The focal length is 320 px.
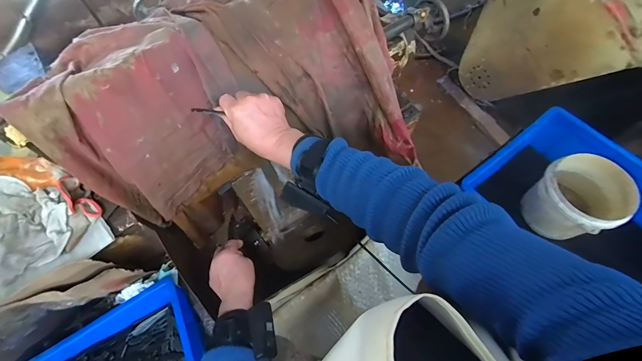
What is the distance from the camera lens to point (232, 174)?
580 mm

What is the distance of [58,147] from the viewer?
0.441 meters

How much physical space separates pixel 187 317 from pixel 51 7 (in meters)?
2.038

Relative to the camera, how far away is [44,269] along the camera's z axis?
0.503m

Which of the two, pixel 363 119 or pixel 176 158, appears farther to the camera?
pixel 363 119

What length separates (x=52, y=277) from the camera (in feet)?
1.537

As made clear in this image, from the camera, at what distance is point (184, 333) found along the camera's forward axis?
0.588 meters

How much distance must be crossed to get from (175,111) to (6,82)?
2.212 metres

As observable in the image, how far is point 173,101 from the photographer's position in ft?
1.554

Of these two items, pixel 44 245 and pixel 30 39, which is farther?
pixel 30 39

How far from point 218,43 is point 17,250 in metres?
0.460

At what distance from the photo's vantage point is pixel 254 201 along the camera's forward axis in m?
0.662

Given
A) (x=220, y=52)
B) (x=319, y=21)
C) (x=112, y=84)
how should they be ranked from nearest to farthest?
(x=112, y=84)
(x=220, y=52)
(x=319, y=21)

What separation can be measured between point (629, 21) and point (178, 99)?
126.9 centimetres

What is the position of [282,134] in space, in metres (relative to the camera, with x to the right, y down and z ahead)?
(-0.056, -0.065, 0.449)

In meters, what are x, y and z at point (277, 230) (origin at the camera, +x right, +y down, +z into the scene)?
(-0.098, 0.112, 0.709)

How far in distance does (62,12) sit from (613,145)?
8.182 ft

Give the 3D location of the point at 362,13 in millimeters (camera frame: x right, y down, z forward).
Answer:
(71, -290, 555)

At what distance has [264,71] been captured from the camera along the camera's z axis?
52.5 cm

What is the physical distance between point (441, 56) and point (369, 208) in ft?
5.804

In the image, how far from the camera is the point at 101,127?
44.3 cm

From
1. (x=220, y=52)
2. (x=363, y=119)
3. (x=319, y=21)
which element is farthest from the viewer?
(x=363, y=119)

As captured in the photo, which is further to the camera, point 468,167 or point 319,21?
point 468,167
